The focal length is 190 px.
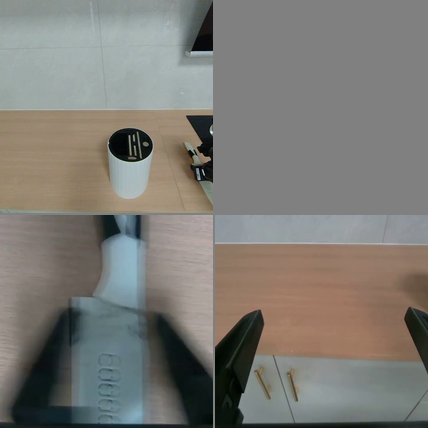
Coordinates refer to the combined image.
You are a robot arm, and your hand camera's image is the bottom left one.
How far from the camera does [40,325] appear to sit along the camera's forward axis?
141 millimetres

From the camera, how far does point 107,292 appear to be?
12.7cm

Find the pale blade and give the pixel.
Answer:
(110,363)

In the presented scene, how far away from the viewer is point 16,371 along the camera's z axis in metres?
0.134

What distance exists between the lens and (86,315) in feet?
0.415
